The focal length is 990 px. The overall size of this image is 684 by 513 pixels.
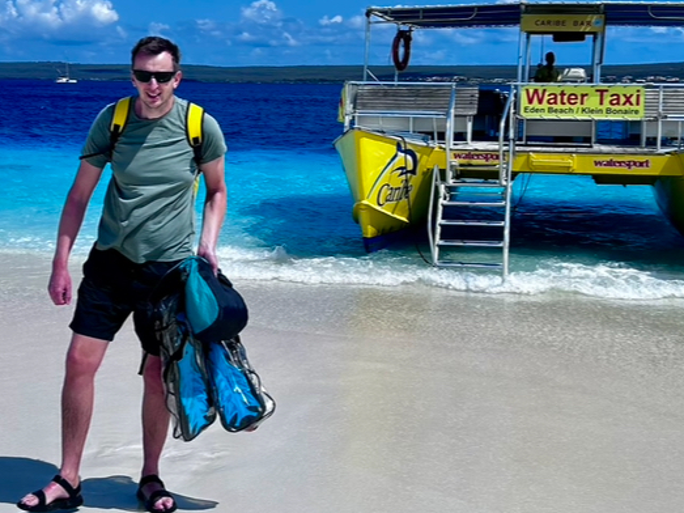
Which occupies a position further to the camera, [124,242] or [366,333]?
[366,333]

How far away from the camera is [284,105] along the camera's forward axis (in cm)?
6634

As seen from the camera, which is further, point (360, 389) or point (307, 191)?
point (307, 191)

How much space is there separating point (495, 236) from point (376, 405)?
7064 mm

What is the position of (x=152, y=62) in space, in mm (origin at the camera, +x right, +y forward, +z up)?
(-638, 3262, 653)

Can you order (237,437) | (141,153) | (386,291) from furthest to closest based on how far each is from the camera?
(386,291)
(237,437)
(141,153)

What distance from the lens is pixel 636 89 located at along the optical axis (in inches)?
429

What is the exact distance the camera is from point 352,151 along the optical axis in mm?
10683

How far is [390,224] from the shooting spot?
1072 cm

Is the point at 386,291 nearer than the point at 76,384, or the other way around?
the point at 76,384

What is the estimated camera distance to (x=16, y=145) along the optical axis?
2944 centimetres

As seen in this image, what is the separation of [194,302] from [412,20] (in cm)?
951

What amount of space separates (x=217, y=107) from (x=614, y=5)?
53.3 meters

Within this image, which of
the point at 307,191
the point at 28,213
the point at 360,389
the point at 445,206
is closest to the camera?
the point at 360,389

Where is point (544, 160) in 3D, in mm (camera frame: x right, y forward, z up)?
(2121, 10599, 1019)

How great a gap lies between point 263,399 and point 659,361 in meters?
3.70

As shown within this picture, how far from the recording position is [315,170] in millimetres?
23385

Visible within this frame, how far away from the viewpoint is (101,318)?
3378mm

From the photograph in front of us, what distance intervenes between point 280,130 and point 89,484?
120 ft

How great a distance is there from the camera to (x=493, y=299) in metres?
8.60

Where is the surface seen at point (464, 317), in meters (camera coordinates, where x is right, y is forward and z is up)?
(0.94, 7.78, -0.46)

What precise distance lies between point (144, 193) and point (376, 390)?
8.34ft

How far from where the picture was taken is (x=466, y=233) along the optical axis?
1193 cm
